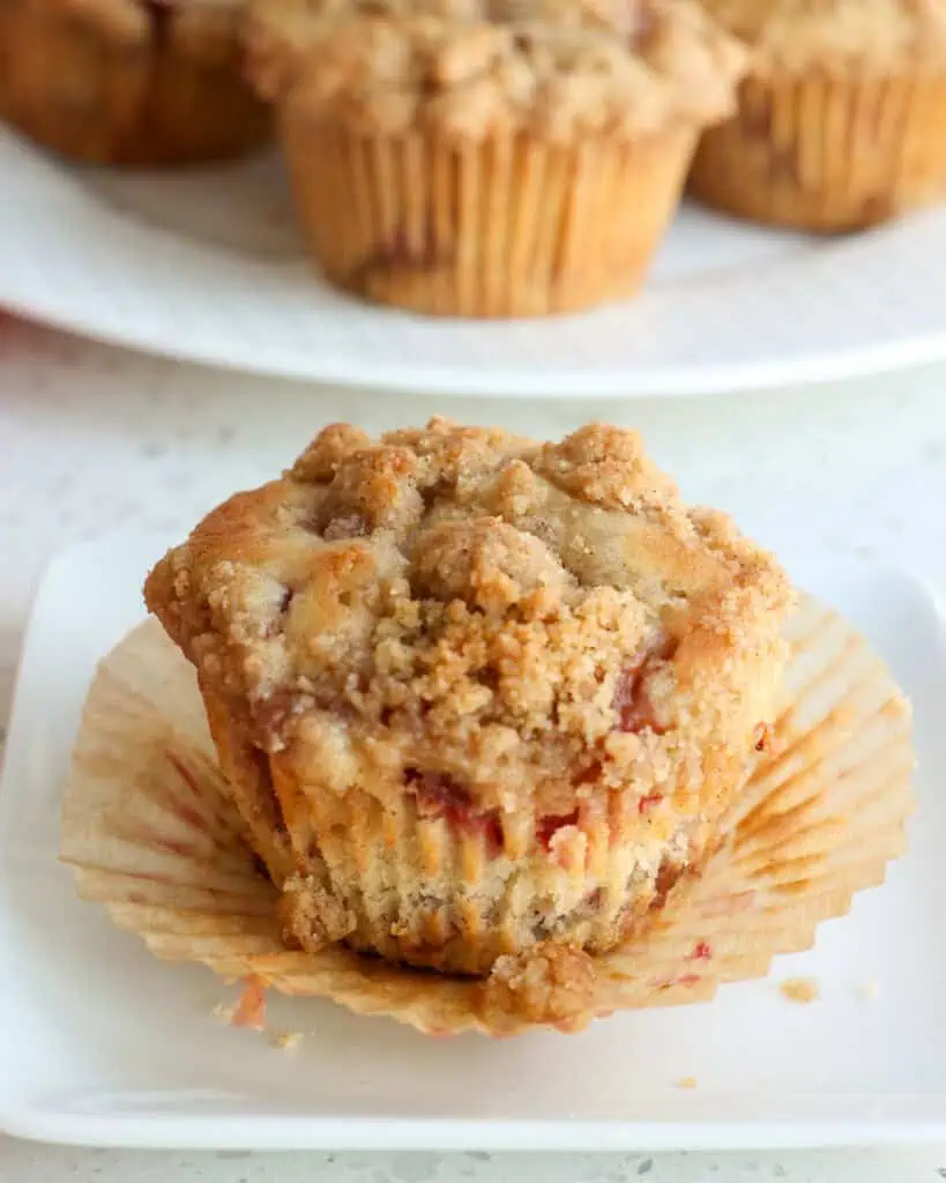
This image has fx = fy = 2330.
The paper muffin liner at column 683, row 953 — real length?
Around 10.8 centimeters long.
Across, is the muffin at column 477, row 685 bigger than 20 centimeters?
No.
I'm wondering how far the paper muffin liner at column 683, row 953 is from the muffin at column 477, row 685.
About 4.5 centimeters, straight-line.
